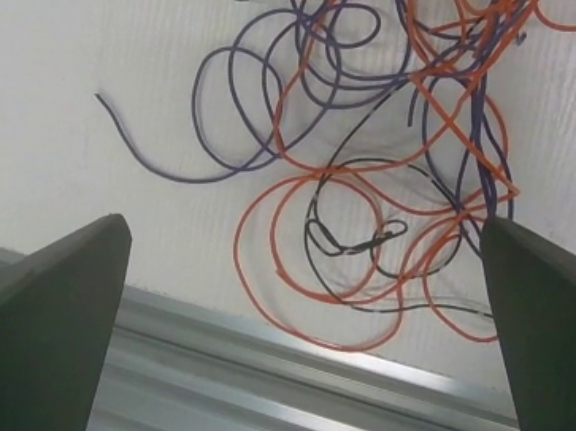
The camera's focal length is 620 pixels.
**Checking: how far is pixel (430, 369) from my camera right now in centimeters? Round it. Say it as you would aloud.**
Thirty-one centimetres

**distance from camera to pixel (172, 384) in centimeters? Round it. Say it as you would aloud.**
Thirty-five centimetres

**the camera and pixel (495, 183) more than 53 centimetres apart? Return a boolean.**
False

**Which one's nearer, pixel (494, 194) or pixel (45, 81)?**
Pixel (494, 194)

**Estimate the camera's range to pixel (411, 195). (in centimeters) Round it. Say it as you would aloud.**
Twenty-nine centimetres

**How far is pixel (76, 65) from me, looking through this camera in centimeters? Round it. Say it as you would aloud.**
Thirty-two centimetres

**Give the 3D distance separating pixel (430, 369) and pixel (172, 384). (in centimeters) Round it. Say it as you would aloud.**
Fourteen centimetres

